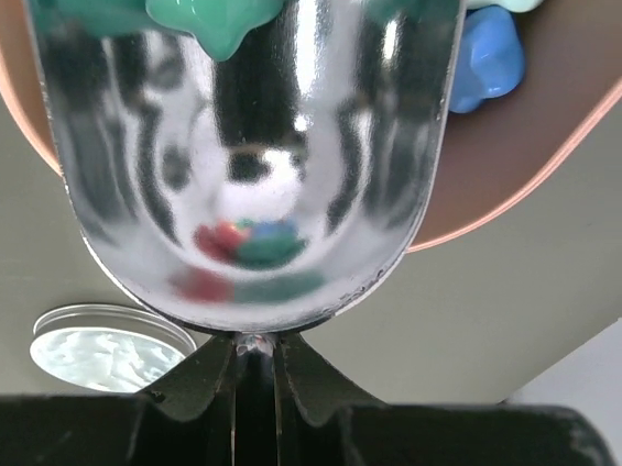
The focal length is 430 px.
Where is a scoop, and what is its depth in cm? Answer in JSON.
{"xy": [249, 190], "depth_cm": 7.9}
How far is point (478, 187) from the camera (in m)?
0.11
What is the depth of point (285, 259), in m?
0.08
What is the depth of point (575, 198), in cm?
15.0
